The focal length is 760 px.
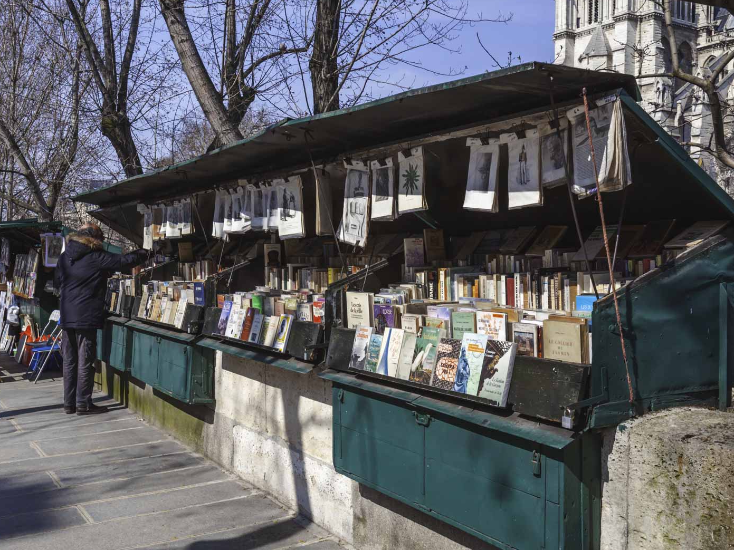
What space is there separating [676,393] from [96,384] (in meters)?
8.35

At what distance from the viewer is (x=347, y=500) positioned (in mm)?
4700

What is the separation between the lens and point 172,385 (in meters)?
6.66

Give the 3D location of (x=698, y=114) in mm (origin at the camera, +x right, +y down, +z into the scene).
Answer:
(2944, -1425, 6760)

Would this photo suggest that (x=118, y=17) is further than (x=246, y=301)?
Yes

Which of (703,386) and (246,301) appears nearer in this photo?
(703,386)

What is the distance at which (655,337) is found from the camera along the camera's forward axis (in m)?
3.18

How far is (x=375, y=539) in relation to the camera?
4431mm

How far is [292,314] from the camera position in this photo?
524 cm

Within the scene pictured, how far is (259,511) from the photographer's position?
5322 millimetres

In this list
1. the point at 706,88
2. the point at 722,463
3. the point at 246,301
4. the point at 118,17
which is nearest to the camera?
the point at 722,463

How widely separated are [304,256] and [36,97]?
1079 cm

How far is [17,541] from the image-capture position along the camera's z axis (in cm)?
478

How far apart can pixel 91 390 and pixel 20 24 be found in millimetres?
10108

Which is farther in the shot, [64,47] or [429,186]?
[64,47]

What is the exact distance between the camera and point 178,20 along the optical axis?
827cm

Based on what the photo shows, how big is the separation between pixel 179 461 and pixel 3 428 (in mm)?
2449

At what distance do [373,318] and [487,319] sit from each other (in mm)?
1024

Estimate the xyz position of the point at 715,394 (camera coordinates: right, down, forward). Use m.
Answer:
(1.58, 0.54, 3.45)

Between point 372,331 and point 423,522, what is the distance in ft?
3.44

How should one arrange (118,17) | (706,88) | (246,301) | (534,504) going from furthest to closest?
(118,17) > (246,301) > (706,88) > (534,504)

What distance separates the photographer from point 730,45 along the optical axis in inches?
294

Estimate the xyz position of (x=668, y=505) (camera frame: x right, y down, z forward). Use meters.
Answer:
(1.10, 0.84, 2.78)
